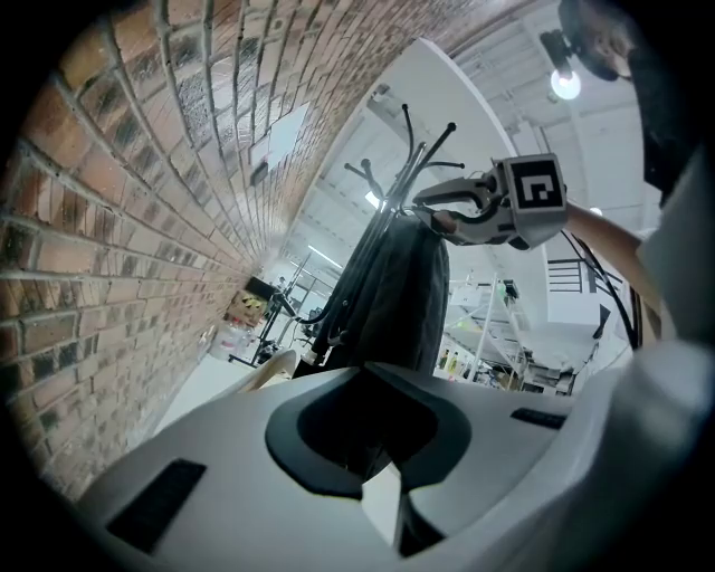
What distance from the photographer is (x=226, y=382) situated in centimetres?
128.3

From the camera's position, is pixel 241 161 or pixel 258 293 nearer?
pixel 241 161

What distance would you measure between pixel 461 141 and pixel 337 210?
2331 millimetres

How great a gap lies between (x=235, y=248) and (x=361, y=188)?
6.767ft

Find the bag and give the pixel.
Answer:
(397, 296)

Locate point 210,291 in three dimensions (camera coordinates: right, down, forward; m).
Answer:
(-0.880, 0.032, 0.825)

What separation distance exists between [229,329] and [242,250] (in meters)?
1.122

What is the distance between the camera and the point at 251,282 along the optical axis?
7.249 ft

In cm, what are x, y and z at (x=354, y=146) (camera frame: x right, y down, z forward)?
(-3.7, -168.7, 171.3)

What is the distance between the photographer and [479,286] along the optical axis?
139.9 centimetres

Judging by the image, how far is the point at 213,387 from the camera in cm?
111.0

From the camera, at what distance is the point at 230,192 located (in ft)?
1.507

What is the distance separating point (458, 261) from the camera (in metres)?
2.755

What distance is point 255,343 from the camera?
2077 mm

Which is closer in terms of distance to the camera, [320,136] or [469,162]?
[320,136]

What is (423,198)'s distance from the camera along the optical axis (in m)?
0.207

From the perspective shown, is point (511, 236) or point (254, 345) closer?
point (511, 236)

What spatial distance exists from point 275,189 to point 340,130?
86.2 cm
